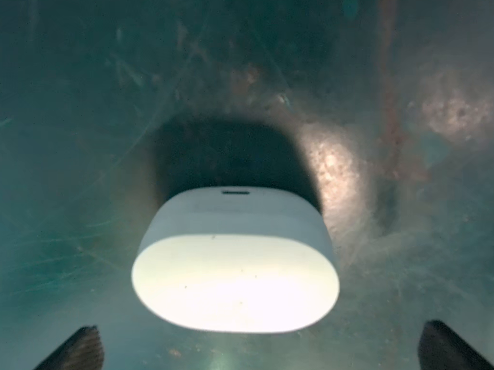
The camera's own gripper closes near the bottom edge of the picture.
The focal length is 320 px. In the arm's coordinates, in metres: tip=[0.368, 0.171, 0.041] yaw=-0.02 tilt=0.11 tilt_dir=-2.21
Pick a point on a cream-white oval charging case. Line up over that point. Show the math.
Cream-white oval charging case: pixel (235, 277)
Going straight down, the gripper lands at: (251, 327)
Offset right in the image ≈ -0.004 m
Offset up in the image ≈ 0.021 m
Image right, in the arm's axes = (cos(yaw), sin(yaw)) = (cos(-0.02), sin(-0.02)) = (1.000, -0.020)
Image up, in the arm's axes = (-sin(yaw), cos(yaw)) = (0.020, 1.000)
Move = offset right · image right + offset up · image up = -0.004 · (1.000, -0.020) + 0.021 · (0.020, 1.000) = (-0.004, 0.021) m
New position = tip + move = (0.368, 0.171) + (-0.004, 0.021) = (0.364, 0.192) m
Distance to move = √((-0.004)² + 0.021²) = 0.021 m
Lined up already (within 0.02 m)? 0.021 ≥ 0.02, so no
